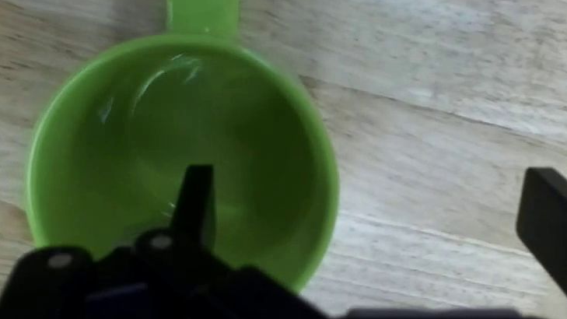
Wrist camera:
Could you estimate how far point column 71, row 234 is from the camera? Use a full sentence.
Answer: Along the camera's viewing axis, point column 71, row 234 is 17.2 cm out.
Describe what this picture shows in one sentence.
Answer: A glossy green mug is seen from above on a pale wood-grain surface, with dark gripper parts at the bottom and right edges of the view.
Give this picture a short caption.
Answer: Green mug seen from above
Quick one: depth of point column 451, row 274? Use a full sentence.
Answer: The depth at point column 451, row 274 is 26.3 cm.
Give me the depth of point column 111, row 153. Use a full sentence.
Answer: Along the camera's viewing axis, point column 111, row 153 is 22.2 cm out.
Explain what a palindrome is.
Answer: A palindrome is a word or phrase that reads the same forwards and backwards, such as "level".
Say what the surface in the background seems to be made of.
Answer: It seems to be made of wood, or something with a wood-grain finish.
Depth estimate for the round lime-green mug at column 237, row 117, please. Use a full sentence.
Answer: The round lime-green mug at column 237, row 117 lies at roughly 23.8 cm from the camera.
